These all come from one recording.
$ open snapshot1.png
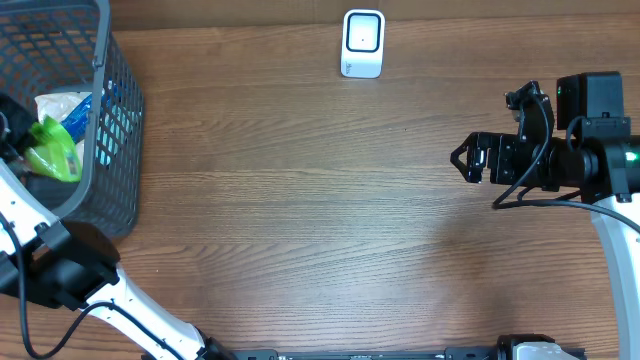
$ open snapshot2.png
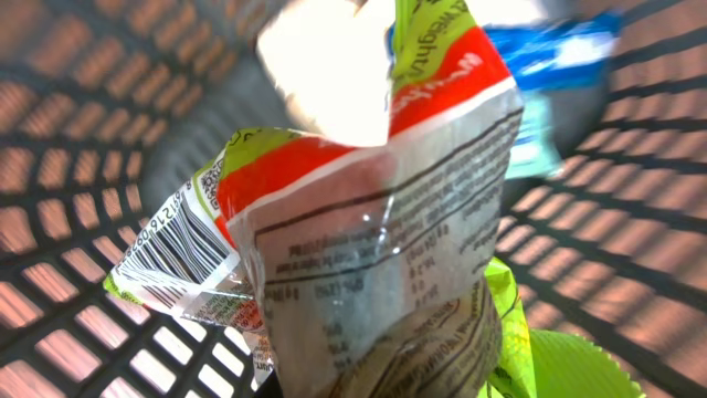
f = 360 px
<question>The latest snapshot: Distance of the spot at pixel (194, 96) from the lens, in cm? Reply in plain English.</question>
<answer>It's 26.0 cm away.</answer>
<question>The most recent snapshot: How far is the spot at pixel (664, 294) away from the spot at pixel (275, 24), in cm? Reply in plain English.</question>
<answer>I'd say 26.8 cm.</answer>
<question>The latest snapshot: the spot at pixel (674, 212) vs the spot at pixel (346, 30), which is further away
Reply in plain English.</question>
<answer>The spot at pixel (346, 30) lies farther out.</answer>
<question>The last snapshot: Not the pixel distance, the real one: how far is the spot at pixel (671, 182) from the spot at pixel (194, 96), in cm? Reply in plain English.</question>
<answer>My estimate is 31.1 cm.</answer>
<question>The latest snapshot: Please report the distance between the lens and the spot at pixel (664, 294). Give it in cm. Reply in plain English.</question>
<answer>16.4 cm from the camera.</answer>
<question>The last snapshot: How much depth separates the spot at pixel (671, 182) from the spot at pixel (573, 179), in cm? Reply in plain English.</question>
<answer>That's about 6.0 cm.</answer>
